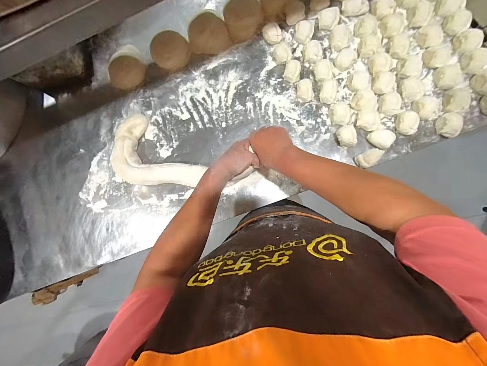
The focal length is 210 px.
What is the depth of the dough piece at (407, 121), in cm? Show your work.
Edges: (395, 122), (419, 122)
Physical size ≈ 6.1 cm
Apparent size = 419 − 395 = 24 px
Distance from the camera = focal length × physical size ÷ apparent size = 210 × 6.1 ÷ 24 = 53.4 cm
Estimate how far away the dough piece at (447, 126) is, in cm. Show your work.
Edges: (434, 125), (463, 125)
Physical size ≈ 6.9 cm
Apparent size = 463 − 434 = 29 px
Distance from the camera = focal length × physical size ÷ apparent size = 210 × 6.9 ÷ 29 = 50.0 cm
